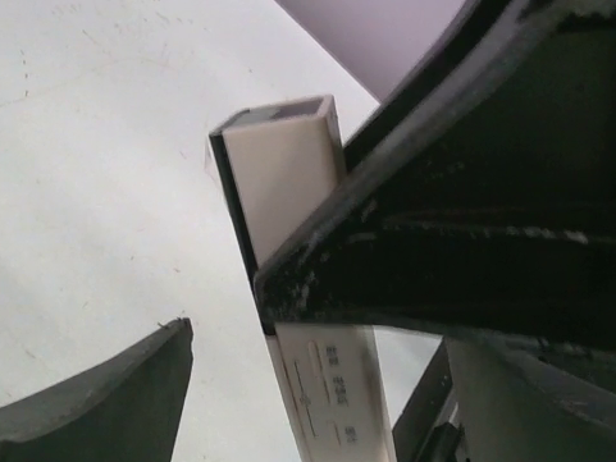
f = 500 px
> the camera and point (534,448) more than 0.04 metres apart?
yes
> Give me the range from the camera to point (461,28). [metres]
0.120
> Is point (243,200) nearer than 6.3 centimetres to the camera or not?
no
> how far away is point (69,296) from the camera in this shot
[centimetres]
33.4
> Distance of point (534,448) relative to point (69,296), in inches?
12.5
